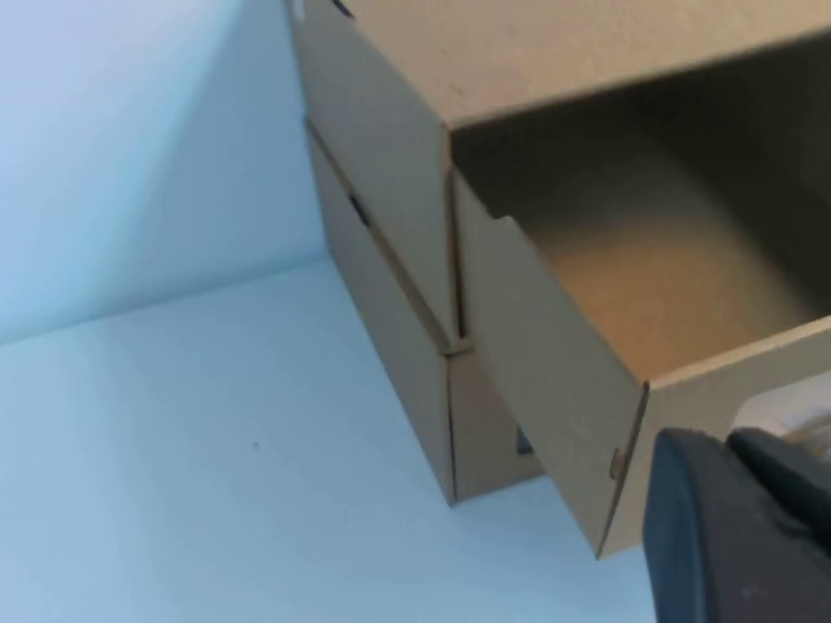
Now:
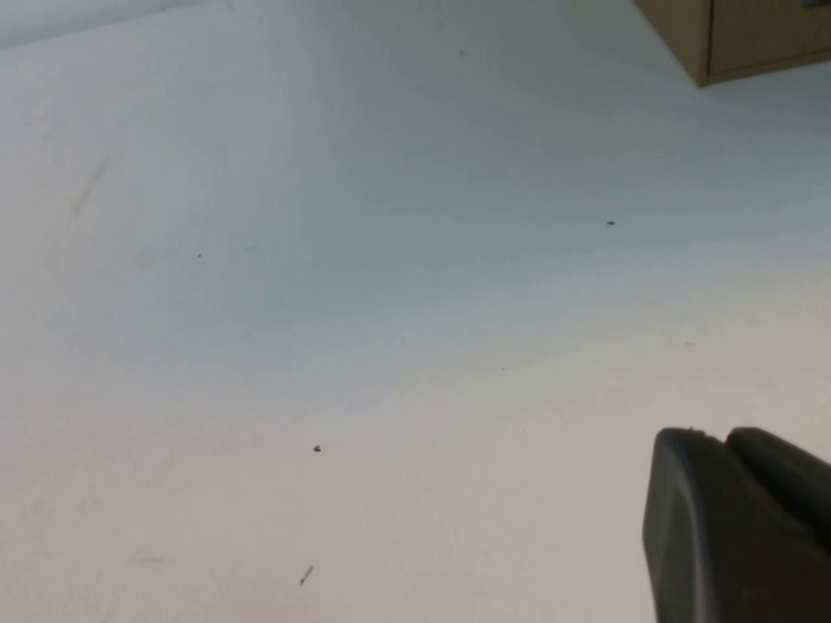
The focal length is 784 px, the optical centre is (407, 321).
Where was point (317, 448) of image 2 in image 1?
out of view
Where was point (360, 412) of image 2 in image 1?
out of view
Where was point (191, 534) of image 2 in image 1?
out of view
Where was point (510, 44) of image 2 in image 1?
[289, 438]
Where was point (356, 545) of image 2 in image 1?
out of view
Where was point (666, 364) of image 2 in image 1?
out of view
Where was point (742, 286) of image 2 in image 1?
out of view
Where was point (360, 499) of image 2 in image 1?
out of view
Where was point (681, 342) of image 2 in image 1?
out of view
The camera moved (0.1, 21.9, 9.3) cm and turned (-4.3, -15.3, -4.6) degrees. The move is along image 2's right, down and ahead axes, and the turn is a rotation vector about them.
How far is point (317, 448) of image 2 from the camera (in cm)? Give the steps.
Match in image 1: out of view, so can't triangulate
Estimated depth: about 28.9 cm
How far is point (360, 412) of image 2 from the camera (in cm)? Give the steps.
Match in image 1: out of view, so can't triangulate
Estimated depth: about 29.8 cm
